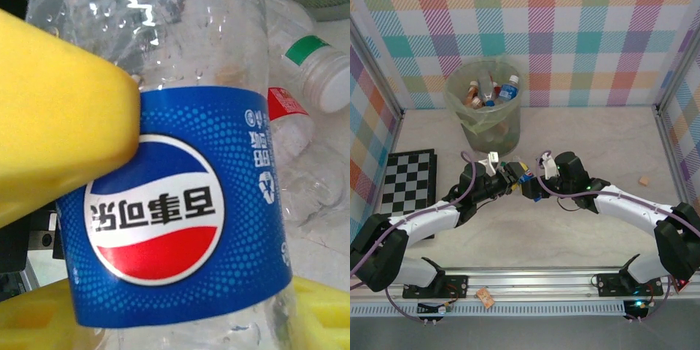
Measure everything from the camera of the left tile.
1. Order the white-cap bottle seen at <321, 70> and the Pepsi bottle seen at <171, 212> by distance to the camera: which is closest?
the Pepsi bottle
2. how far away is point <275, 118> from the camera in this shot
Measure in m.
approximately 0.195 metres
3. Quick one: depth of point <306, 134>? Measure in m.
approximately 0.187 metres
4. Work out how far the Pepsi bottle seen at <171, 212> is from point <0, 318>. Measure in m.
approximately 0.045 metres
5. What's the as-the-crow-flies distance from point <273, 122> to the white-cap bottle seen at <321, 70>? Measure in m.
approximately 0.054 metres
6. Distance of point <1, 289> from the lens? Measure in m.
approximately 0.444 metres
